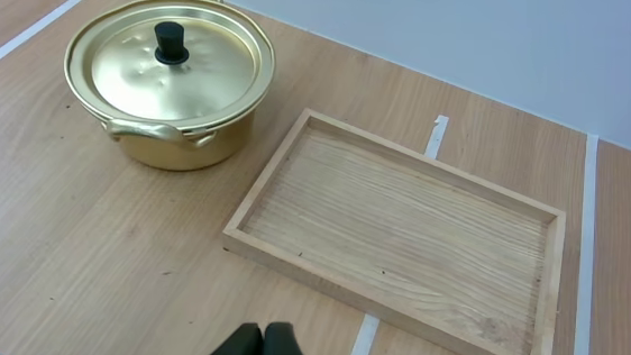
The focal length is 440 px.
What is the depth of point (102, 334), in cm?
30.8
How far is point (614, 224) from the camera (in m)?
0.42
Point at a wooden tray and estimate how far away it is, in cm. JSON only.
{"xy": [272, 255], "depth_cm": 33.2}
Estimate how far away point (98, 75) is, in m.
0.35
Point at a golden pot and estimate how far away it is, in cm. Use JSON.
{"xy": [172, 79], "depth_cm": 34.6}
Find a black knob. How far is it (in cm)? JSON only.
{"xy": [172, 41], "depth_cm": 33.9}
